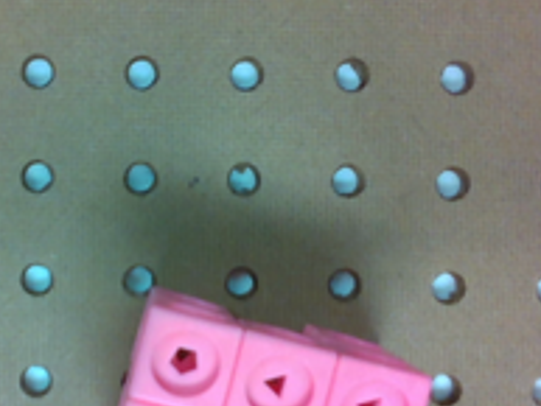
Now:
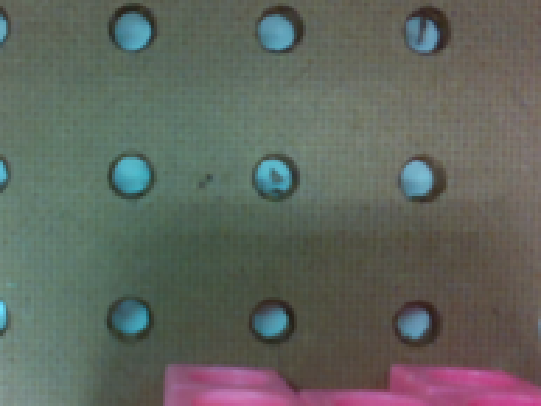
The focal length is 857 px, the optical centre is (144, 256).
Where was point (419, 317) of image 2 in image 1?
[346, 280]
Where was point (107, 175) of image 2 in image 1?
[123, 177]
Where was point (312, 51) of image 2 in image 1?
[269, 90]
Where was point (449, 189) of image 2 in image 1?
[368, 188]
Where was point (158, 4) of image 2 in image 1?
[160, 56]
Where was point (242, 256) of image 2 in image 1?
[220, 236]
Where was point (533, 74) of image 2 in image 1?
[428, 106]
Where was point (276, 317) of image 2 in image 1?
[244, 281]
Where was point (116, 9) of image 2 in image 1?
[130, 60]
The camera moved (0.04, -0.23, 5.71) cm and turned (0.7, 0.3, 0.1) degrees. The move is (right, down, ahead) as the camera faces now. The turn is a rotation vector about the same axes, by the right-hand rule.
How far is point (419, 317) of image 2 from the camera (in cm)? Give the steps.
Match in image 1: (346, 280)
Lens distortion: small
Without the rotation = (346, 280) rotated by (-0.7, -0.3, -0.1) degrees = (341, 290)
Parallax in x = 341 - 419 = -78 px
Pixels from centre = 341 - 144 = 197 px
Depth = (focal length · move right - pixels from centre · move ahead) / parallax = (857 · 0.04 - 197 · 5.71) / (-78) = (34.28 - 1124.87) / (-78) = -1090.59 / (-78) = 14.0 cm
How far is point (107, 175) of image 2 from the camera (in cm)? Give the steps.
Match in image 1: (123, 177)
Lens distortion: small
Without the rotation = (123, 177) rotated by (-0.7, -0.3, -0.1) degrees = (118, 188)
Parallax in y = 188 - 175 = 13 px
Pixels from centre = 188 - 256 = -68 px
Depth = (focal length · move down - pixels from centre · move ahead) / parallax = (857 · (-0.23) - (-68) · 5.71) / 13 = (-197.11 - (-388.28)) / 13 = 191.17 / 13 = 14.7 cm
